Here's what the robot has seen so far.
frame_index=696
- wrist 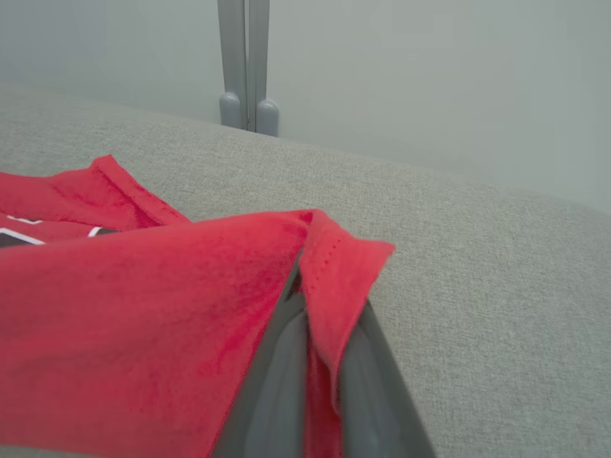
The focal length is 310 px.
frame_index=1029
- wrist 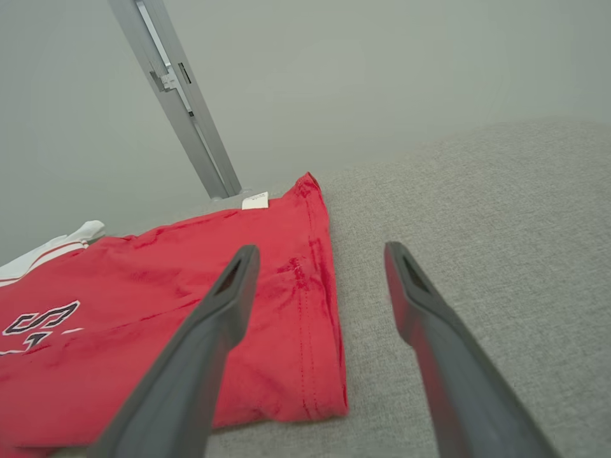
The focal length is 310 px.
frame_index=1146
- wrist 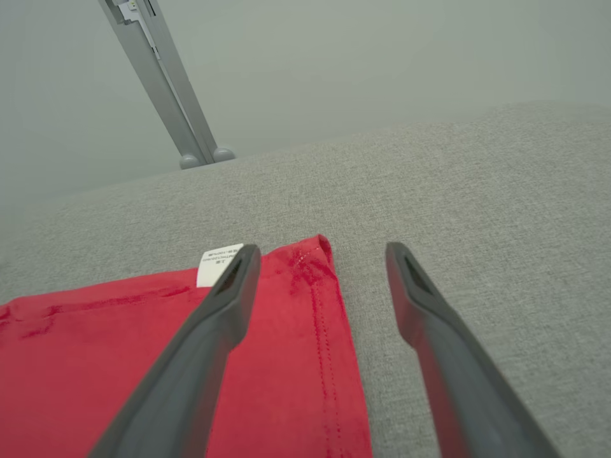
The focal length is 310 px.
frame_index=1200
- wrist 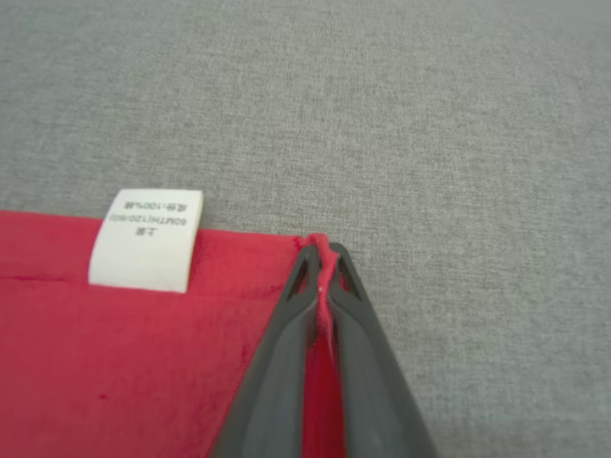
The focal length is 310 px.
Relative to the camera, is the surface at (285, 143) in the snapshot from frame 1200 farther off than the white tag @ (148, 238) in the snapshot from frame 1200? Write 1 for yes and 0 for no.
1
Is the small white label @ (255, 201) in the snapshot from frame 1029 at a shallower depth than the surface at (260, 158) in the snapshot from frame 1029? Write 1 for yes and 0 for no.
1
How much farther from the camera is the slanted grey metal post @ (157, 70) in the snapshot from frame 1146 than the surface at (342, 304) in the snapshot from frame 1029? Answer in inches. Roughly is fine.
12 inches
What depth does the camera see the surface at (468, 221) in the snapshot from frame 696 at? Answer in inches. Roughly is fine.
10 inches
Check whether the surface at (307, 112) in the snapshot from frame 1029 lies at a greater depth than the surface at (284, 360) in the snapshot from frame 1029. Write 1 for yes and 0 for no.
1
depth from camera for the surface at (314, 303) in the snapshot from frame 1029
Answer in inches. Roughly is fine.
7 inches
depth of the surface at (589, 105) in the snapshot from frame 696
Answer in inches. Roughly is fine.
18 inches
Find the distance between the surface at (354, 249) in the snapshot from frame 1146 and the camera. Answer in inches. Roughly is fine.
8 inches
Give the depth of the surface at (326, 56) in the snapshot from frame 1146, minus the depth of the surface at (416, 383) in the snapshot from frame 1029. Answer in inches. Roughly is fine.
14 inches
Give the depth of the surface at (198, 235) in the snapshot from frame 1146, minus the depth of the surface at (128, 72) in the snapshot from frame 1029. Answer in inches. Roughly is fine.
-12 inches
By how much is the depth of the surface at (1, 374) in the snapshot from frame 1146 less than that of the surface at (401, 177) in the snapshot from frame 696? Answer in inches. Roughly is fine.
5 inches
